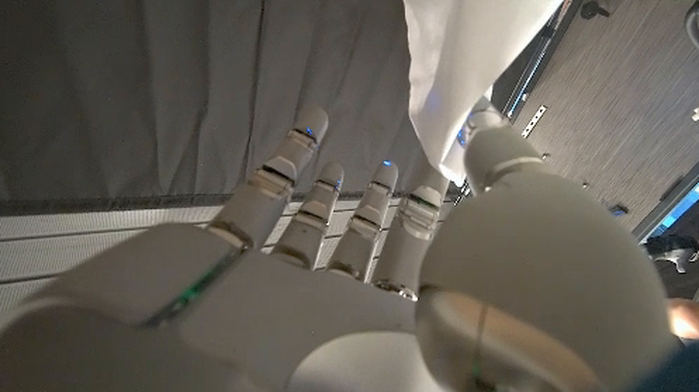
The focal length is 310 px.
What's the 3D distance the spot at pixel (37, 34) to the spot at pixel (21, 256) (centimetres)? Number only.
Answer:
39.6
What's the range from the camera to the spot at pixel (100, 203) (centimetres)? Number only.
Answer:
66.6
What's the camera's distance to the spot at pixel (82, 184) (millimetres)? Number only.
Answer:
633
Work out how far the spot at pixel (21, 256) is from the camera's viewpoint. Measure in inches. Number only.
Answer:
26.2
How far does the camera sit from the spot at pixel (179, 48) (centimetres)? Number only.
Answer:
56.0
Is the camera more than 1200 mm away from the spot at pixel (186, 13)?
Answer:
no
